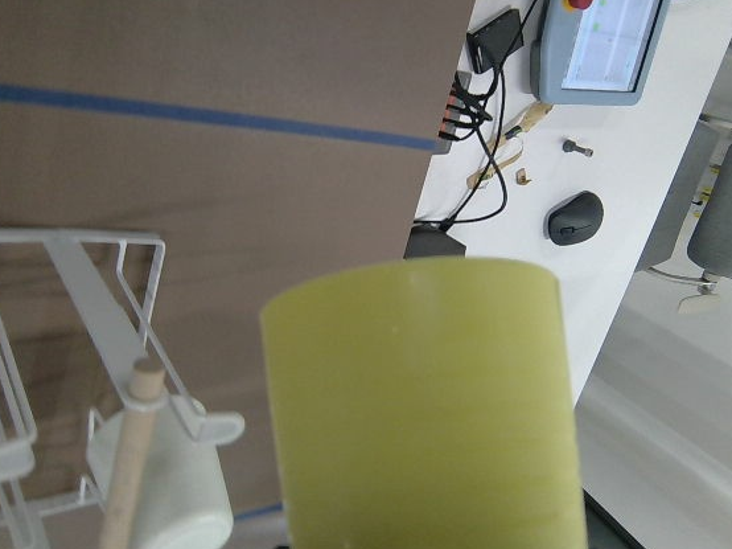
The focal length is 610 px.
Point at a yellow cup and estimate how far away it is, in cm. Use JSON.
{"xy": [418, 379], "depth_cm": 10.9}
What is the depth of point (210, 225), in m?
0.448
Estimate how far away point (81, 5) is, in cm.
34.1
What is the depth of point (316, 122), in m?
0.465
